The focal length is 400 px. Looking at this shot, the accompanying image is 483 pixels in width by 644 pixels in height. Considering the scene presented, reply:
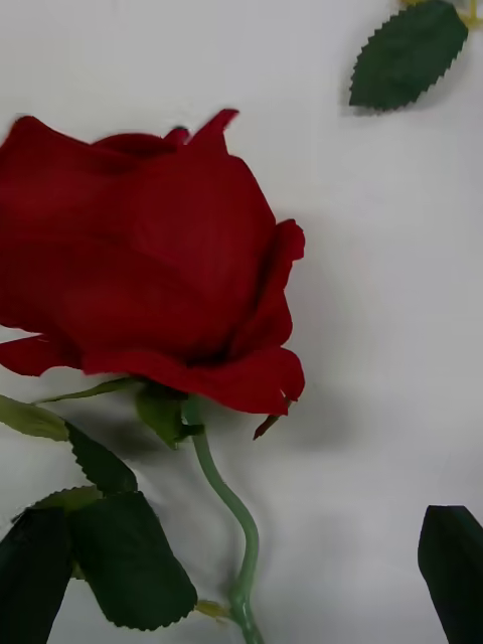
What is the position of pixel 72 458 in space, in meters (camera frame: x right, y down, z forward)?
(-0.060, 0.049, 0.144)

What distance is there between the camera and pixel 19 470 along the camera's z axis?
0.145 meters

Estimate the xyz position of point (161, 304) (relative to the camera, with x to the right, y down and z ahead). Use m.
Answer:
(-0.017, -0.004, 0.088)

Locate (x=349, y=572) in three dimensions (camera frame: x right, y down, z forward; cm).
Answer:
(3.9, 8.5, 13.3)

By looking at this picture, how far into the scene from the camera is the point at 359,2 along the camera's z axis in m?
0.149

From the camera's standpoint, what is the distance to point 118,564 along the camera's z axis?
103 millimetres

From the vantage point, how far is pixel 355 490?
135mm

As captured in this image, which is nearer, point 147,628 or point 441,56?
point 147,628

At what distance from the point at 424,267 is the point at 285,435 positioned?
7.7 cm

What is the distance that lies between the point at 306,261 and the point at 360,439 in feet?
0.214

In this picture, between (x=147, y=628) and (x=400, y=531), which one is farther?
(x=400, y=531)

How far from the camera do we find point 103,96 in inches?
6.08

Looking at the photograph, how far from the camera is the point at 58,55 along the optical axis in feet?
0.516

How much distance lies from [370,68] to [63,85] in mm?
118

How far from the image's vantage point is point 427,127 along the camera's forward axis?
0.469 feet

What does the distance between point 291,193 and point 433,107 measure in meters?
0.061

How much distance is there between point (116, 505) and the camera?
0.109 m

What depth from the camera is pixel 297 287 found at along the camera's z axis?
142mm

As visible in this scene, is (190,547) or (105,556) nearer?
(105,556)

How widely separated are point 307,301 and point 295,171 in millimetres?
49

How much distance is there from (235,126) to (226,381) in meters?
0.108
